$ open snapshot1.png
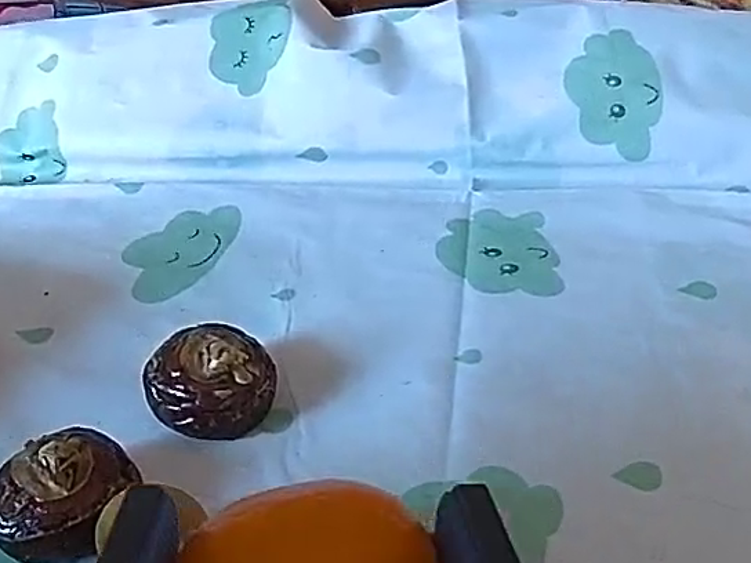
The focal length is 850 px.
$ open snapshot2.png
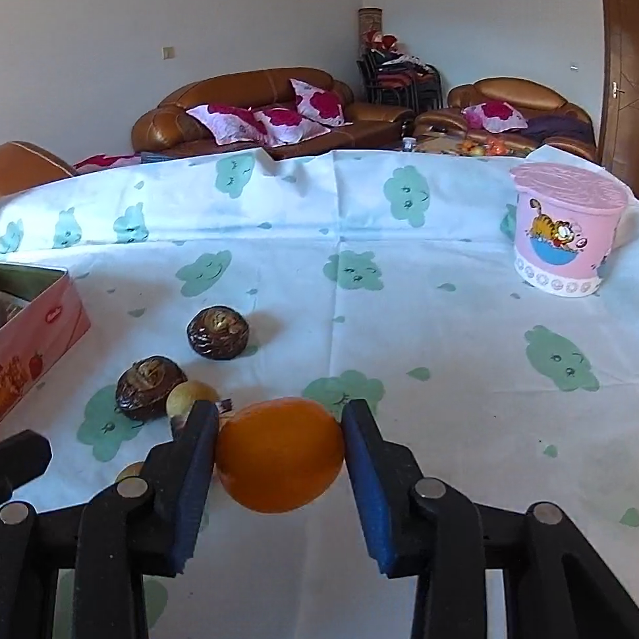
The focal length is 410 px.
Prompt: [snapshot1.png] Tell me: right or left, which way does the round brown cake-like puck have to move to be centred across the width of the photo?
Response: right

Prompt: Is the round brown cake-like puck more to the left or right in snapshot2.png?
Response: left

